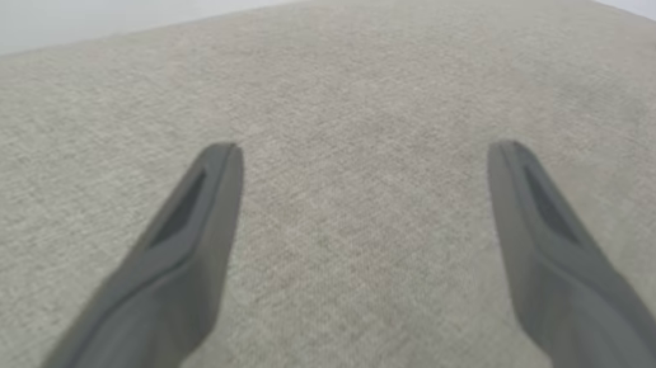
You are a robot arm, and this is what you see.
- For this image, determine the depth of the point at (655, 145).
- 269 millimeters.
- Which is nearest the camera out of the point at (448, 18) and the point at (33, 250)?
- The point at (33, 250).
- Report the depth value at the point at (651, 119).
- 292 millimeters.
- Which is more close to camera, the point at (387, 67) or the point at (226, 4)?
- The point at (387, 67).
- Would you say the point at (93, 0) lies more than 270 millimeters from where the camera is?
- Yes.
